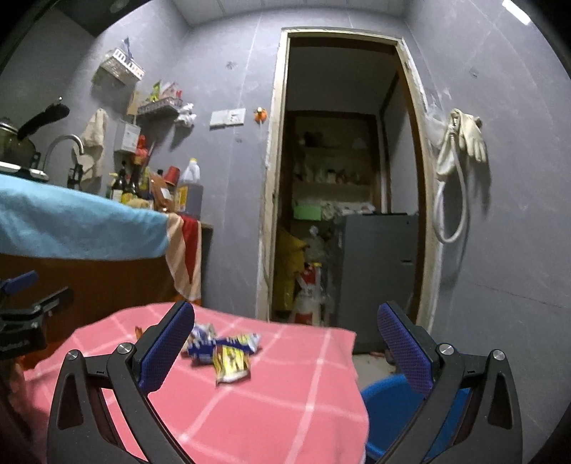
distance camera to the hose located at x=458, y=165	60.1 cm.
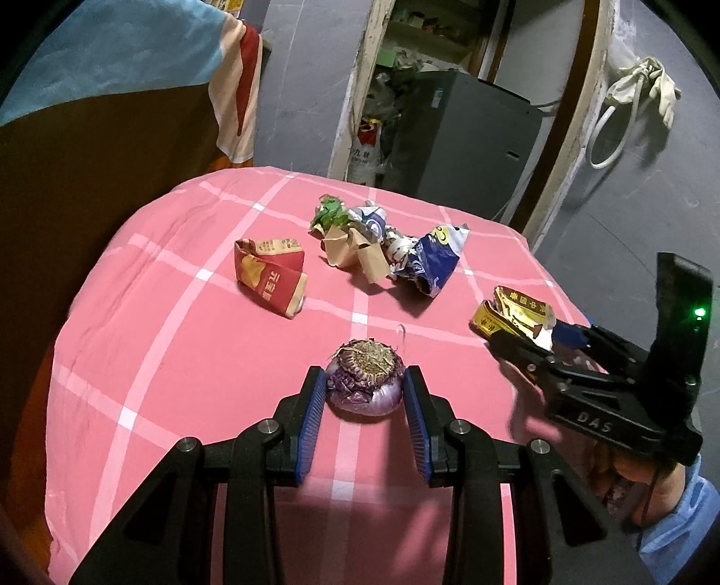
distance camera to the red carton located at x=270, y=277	14.8 cm.
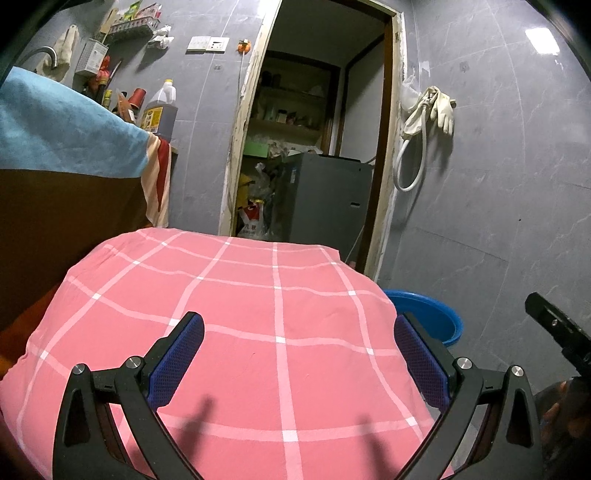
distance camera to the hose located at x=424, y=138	79.4 cm.
